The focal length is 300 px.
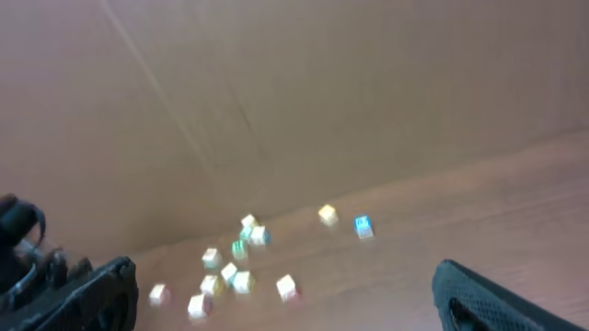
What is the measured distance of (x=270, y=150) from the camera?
0.677 metres

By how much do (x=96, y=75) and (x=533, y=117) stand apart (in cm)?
90.1

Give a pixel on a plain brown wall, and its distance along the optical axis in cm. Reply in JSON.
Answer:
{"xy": [369, 92], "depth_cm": 59.6}

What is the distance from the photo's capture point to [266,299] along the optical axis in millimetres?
570

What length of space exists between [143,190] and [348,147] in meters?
0.527

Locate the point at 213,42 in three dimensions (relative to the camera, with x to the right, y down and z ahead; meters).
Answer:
(-0.147, -0.227, 0.555)

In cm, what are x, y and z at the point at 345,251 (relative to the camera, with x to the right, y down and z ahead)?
(10.7, 17.4, 59.3)

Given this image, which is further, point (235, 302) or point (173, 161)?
point (173, 161)

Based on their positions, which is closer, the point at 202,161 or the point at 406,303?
the point at 406,303

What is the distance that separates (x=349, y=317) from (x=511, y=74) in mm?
541

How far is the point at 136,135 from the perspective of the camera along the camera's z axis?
0.671m

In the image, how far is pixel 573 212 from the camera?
1.571 ft

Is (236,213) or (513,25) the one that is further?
(236,213)

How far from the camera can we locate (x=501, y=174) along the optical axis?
0.601m

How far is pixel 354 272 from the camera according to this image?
54.6 centimetres

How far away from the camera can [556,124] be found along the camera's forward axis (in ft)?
2.034

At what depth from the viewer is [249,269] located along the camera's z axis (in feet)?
2.132

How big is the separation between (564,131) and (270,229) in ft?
2.233
